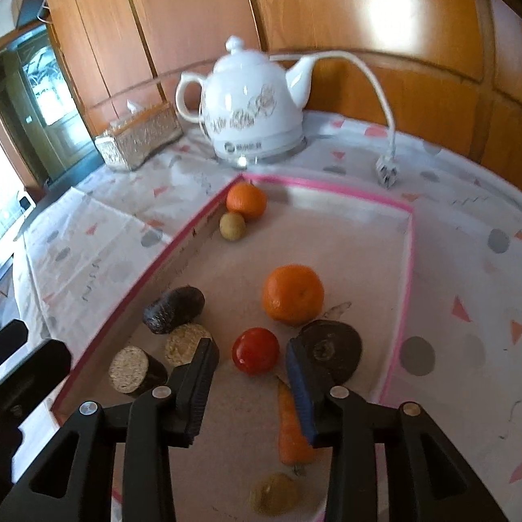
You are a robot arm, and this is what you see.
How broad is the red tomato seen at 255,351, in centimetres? 2.9 cm
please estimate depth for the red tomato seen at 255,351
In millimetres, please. 141 mm
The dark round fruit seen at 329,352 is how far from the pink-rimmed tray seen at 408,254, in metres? 0.106 m
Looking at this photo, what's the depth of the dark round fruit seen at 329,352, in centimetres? 13.0 cm
